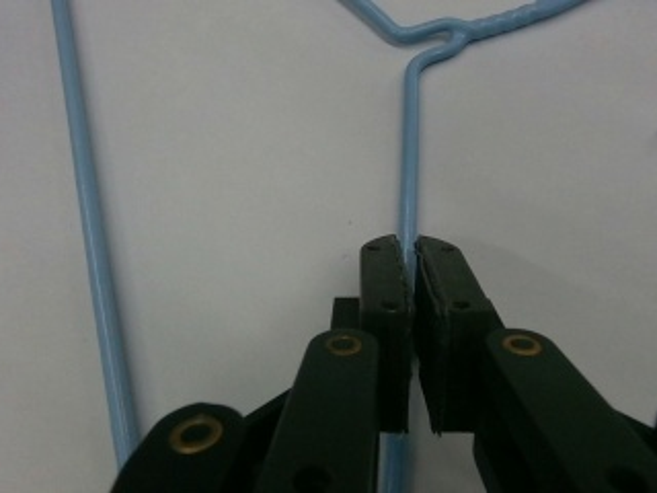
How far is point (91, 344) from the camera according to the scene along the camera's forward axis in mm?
115

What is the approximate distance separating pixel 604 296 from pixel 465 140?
0.06 metres

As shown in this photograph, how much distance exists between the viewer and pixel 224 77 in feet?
0.45

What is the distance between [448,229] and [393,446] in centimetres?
5.5

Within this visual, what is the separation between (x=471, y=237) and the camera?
0.370ft

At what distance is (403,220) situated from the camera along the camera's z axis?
0.380 feet

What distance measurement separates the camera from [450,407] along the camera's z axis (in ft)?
0.23

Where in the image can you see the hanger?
(407, 155)

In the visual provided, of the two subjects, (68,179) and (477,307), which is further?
(68,179)

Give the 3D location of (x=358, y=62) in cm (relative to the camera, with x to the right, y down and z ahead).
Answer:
(0.9, -5.6, 13.5)

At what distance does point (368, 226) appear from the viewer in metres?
0.12

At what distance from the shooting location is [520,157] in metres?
0.12

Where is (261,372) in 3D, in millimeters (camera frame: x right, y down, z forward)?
(-15, 30, 108)

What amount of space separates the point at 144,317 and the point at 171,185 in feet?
0.12

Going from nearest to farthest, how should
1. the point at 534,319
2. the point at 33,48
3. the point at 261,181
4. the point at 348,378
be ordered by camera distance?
the point at 348,378 < the point at 534,319 < the point at 261,181 < the point at 33,48

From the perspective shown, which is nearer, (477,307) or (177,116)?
(477,307)

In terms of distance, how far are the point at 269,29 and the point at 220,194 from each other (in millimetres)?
58

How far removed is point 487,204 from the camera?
115 millimetres
